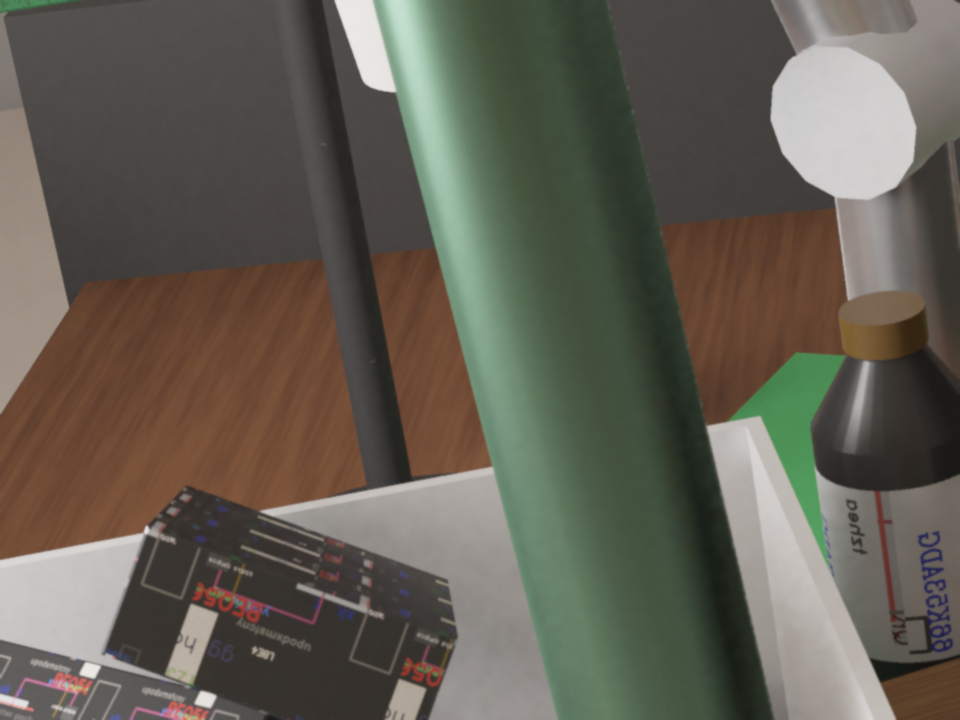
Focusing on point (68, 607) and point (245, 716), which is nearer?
point (245, 716)

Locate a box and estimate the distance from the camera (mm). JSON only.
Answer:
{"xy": [281, 616], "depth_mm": 940}

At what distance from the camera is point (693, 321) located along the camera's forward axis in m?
1.550

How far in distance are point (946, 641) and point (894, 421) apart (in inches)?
3.33

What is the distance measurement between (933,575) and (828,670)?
15.2cm

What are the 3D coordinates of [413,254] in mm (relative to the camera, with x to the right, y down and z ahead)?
(-33, -52, 1688)

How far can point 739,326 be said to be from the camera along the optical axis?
153.6 centimetres

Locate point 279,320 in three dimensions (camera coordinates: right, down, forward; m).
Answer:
(-0.096, -0.019, 1.635)

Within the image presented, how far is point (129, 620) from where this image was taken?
93.9cm

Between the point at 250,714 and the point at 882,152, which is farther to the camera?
the point at 882,152

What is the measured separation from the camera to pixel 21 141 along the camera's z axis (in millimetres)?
4183

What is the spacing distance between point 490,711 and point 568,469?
415 mm

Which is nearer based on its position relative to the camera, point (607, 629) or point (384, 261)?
point (607, 629)

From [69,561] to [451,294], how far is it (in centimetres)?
39.6

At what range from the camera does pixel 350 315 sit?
129.0 cm

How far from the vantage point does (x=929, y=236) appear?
4.096ft

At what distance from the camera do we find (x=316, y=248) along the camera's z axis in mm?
1701

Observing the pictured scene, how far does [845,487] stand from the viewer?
117.5cm
